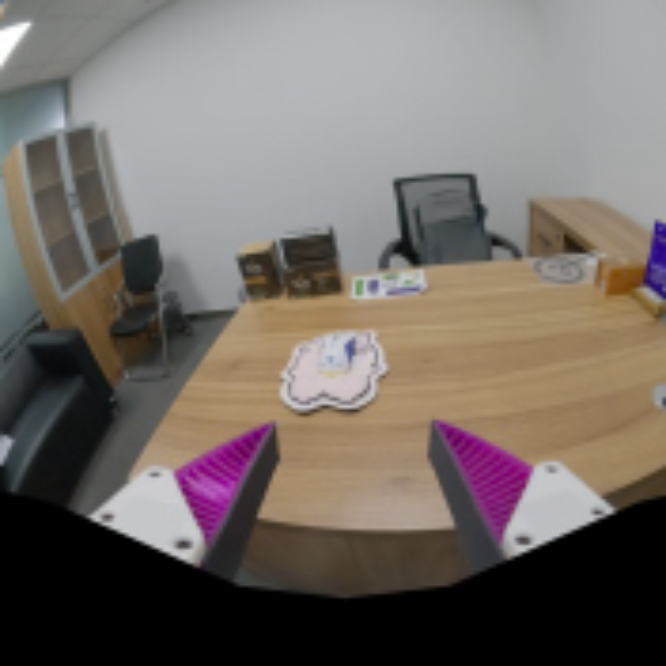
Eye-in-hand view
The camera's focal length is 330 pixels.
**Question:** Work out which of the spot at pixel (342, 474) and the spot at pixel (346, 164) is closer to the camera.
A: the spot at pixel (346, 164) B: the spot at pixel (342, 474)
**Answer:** B: the spot at pixel (342, 474)

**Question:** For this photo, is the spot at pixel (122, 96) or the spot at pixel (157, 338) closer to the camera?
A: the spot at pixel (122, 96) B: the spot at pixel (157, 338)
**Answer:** A: the spot at pixel (122, 96)

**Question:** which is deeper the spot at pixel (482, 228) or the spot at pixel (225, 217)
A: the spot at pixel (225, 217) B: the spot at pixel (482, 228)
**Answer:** A: the spot at pixel (225, 217)

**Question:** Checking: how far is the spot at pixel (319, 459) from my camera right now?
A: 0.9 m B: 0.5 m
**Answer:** B: 0.5 m

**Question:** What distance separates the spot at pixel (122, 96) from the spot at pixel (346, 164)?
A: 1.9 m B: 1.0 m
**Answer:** A: 1.9 m

